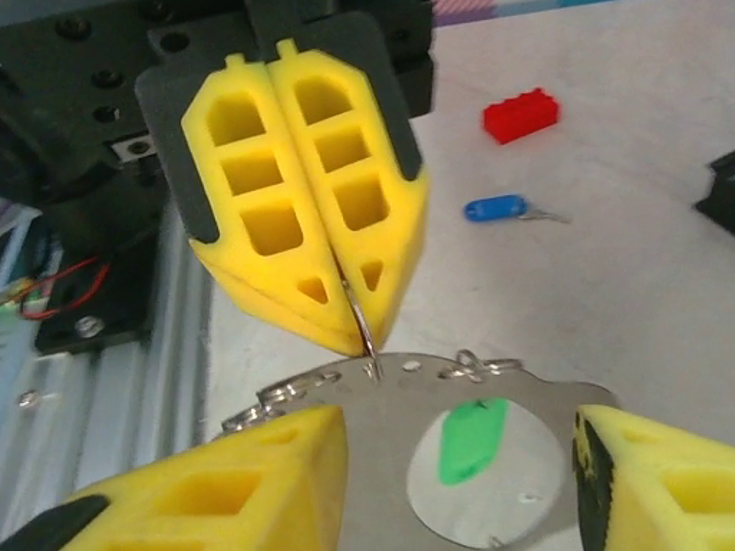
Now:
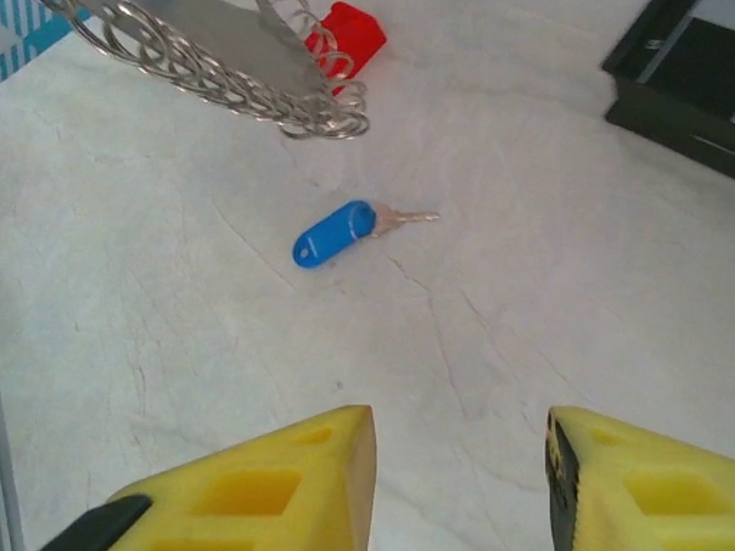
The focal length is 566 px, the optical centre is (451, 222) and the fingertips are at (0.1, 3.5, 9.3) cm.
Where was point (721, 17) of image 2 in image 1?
out of view
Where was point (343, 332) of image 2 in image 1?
[488, 261]
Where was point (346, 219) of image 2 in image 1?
[506, 203]
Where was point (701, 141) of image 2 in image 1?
out of view
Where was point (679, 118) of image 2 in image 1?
out of view
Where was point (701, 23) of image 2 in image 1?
out of view
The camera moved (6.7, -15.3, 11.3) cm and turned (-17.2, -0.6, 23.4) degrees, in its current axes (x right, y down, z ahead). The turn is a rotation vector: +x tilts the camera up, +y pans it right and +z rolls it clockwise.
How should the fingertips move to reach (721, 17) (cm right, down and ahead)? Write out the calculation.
Match in image 1: out of view, so can't triangulate
Estimated depth ≈ 23.6 cm
Right of the camera ≈ 11.4 cm
Down from the camera ≈ -8.6 cm
From the fingertips = (right, down, depth) - fingertips = (11.4, -8.6, 23.6) - (0.1, 3.5, 9.3) = (11.3, -12.1, 14.3) cm
Is that point where the fingertips would close? no
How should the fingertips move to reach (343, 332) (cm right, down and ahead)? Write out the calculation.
Match in image 1: (488, 261)
Lens distortion: small
Corrected for the turn = (488, 261) rotated by (17.2, 0.6, -23.4) degrees = (473, 73)
Parallax in y = 73 - 332 = -259 px
Pixels from centre = 73 - 222 = -149 px
Depth = (focal length × move down - pixels from centre × move ahead) / parallax = (566 × (-15.3) - (-149) × 11.3) / (-259) = (-8659.8 - (-1683.7)) / (-259) = -6976.1 / (-259) = 26.9 cm
Right of the camera = (x - centre x) × depth / focal length = (343 - 451) × 26.9 / 566 = -5.1 cm
Down from the camera = (y - centre y) × depth / focal length = (332 - 222) × 26.9 / 566 = 5.2 cm
From the fingertips = (right, down, depth) - fingertips = (-5.1, 5.2, 26.9) - (0.1, 3.5, 9.3) = (-5.2, 1.7, 17.6) cm
Is that point where the fingertips would close? no
